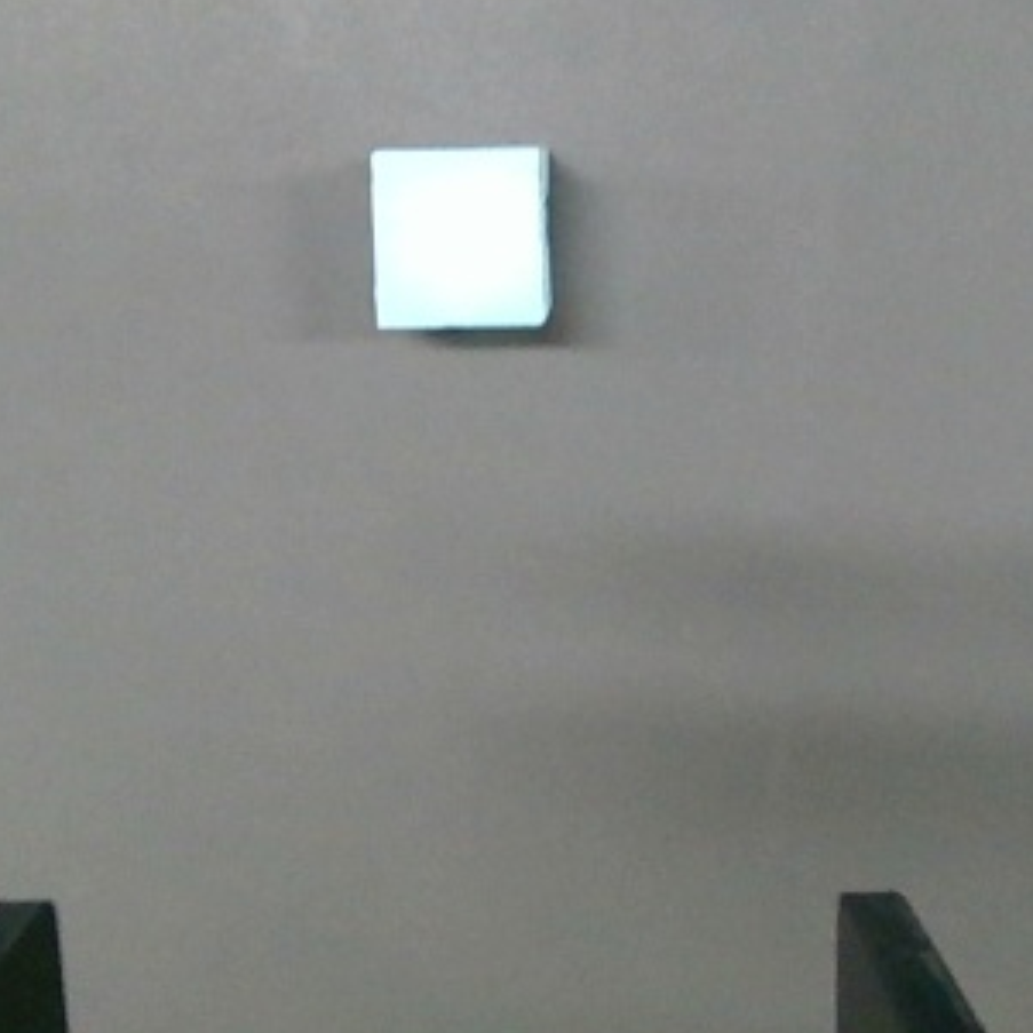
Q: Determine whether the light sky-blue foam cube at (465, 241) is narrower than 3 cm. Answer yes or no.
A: no
